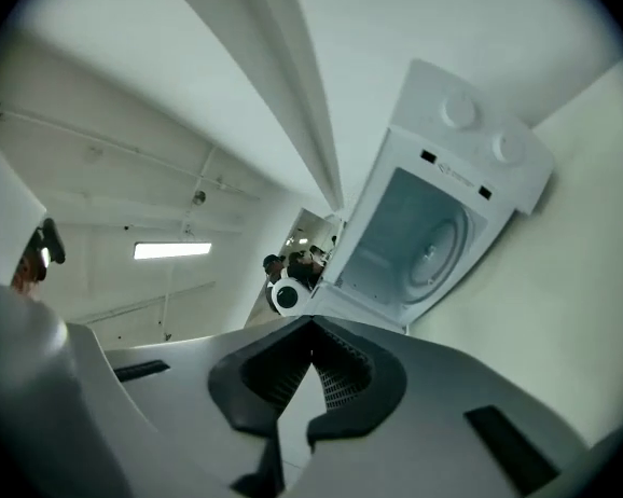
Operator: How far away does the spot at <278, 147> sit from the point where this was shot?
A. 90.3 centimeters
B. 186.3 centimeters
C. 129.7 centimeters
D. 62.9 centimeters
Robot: A
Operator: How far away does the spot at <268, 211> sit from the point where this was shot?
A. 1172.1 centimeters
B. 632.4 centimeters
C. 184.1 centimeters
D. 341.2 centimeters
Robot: D
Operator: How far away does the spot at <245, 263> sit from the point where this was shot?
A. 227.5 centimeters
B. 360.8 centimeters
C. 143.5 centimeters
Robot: B
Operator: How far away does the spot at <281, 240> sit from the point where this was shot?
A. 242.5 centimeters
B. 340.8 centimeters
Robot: B
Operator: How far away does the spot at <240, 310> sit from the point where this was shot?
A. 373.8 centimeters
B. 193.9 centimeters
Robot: A
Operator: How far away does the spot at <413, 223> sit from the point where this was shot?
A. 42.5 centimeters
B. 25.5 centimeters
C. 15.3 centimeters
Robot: A
